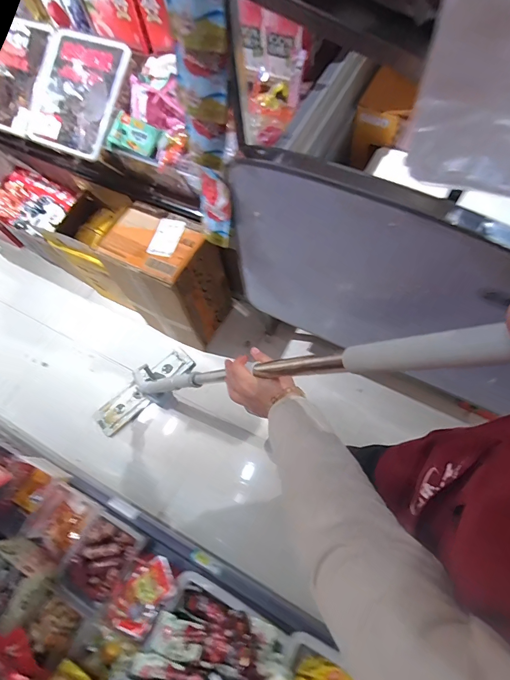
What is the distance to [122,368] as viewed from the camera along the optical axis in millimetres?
1365

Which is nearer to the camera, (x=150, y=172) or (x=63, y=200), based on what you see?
(x=150, y=172)

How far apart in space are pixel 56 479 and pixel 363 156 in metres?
1.312

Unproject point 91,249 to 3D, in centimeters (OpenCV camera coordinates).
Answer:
(-50.1, -27.6, 111.0)

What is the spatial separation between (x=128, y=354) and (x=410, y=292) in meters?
1.131

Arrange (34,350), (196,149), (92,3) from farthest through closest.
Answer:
(34,350)
(92,3)
(196,149)

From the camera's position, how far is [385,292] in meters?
0.793

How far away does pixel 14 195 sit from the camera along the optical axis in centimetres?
131.4

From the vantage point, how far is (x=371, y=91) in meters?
0.900

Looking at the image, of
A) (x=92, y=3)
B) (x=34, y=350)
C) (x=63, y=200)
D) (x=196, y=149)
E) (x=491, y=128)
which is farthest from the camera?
(x=34, y=350)

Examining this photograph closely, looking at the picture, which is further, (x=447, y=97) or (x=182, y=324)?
(x=182, y=324)

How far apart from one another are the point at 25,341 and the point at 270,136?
49.80 inches

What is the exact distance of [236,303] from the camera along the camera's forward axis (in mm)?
1505

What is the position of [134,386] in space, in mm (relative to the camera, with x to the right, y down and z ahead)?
(-443, 171, 1334)

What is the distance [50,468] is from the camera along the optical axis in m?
1.087

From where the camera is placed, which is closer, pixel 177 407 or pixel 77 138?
pixel 77 138

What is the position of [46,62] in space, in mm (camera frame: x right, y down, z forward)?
(-590, -784, 1027)

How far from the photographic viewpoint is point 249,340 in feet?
4.797

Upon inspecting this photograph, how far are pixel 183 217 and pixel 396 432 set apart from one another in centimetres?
101.4

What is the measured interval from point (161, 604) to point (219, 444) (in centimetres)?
50.4

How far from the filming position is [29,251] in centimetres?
167.7

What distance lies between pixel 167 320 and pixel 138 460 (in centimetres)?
51.2

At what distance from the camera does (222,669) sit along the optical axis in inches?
32.30
